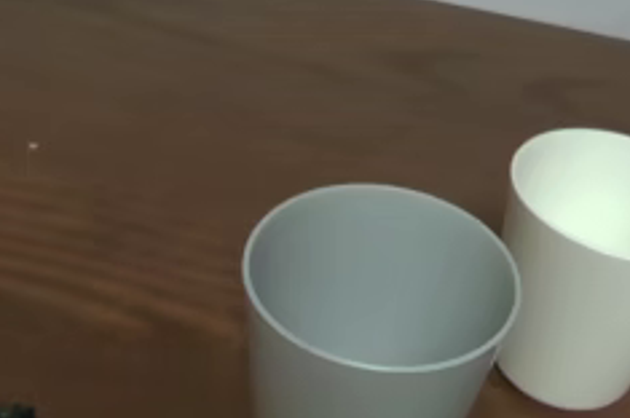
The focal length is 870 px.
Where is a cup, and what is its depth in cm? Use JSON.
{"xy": [379, 274], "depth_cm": 28.7}
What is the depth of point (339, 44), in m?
0.533
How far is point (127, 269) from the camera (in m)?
0.340
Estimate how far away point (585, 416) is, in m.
0.320
